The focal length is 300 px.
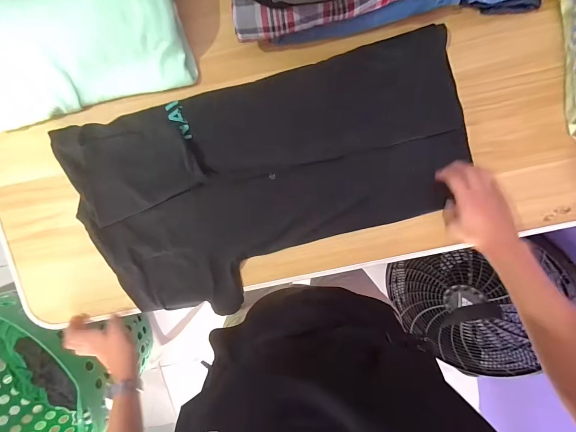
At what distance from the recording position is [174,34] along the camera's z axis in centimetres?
38.6

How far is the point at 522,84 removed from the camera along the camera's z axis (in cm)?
47.8

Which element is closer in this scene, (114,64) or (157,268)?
(114,64)

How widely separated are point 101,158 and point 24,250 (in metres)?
0.200

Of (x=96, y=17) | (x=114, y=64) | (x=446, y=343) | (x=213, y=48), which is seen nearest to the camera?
(x=96, y=17)

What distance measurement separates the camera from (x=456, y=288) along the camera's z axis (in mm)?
906

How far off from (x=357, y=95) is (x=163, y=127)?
0.928ft

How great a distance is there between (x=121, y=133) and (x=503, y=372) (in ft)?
3.614

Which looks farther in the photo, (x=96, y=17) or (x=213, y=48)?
(x=213, y=48)

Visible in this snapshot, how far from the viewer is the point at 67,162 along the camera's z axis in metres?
0.412

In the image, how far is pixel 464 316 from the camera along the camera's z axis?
92.3cm

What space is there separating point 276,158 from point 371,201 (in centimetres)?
15.8

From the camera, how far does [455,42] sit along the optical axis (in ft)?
1.505

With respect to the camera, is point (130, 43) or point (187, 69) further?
point (187, 69)

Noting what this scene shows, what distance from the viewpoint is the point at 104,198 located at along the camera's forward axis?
0.433 m

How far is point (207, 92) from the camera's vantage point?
1.452 feet

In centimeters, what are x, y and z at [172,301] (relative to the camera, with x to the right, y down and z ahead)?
(-18.7, 14.0, 46.9)

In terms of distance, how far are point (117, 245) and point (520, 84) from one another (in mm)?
659

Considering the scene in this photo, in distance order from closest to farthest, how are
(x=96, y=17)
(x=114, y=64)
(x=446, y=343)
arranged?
1. (x=96, y=17)
2. (x=114, y=64)
3. (x=446, y=343)

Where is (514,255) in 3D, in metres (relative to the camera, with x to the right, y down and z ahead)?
(0.277, 0.050, 0.381)

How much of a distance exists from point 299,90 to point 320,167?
0.117 metres

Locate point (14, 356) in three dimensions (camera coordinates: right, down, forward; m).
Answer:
(-0.687, 0.354, 0.699)

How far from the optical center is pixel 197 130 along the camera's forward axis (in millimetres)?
440
